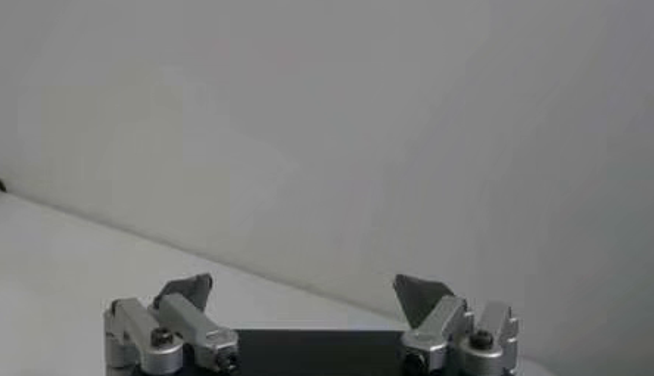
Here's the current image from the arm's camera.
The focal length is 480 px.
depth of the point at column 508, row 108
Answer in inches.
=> Approx. 17.3 inches.
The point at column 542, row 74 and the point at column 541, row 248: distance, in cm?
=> Approx. 15.9 centimeters.
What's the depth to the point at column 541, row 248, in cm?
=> Approx. 46.9 centimeters.
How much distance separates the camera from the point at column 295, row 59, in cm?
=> Approx. 45.6 centimeters.
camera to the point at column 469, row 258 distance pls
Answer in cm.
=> Approx. 48.4 centimeters.
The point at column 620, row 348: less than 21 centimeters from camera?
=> Nope.
